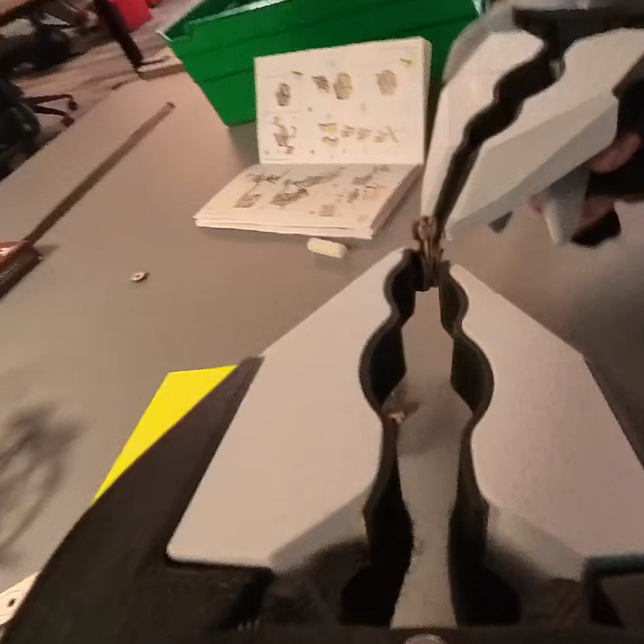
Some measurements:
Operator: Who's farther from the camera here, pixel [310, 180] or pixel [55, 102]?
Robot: pixel [55, 102]
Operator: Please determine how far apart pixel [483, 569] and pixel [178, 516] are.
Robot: approx. 14.2 centimetres
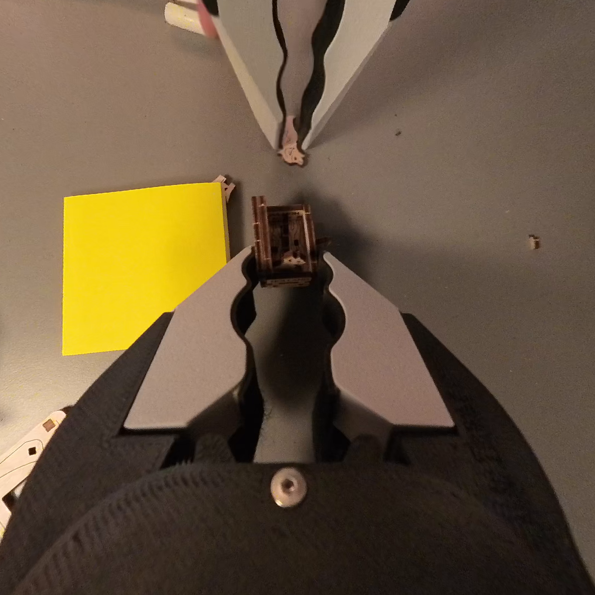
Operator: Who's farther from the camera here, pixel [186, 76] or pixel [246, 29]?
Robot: pixel [186, 76]
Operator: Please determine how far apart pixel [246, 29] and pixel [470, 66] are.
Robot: approx. 14.8 centimetres
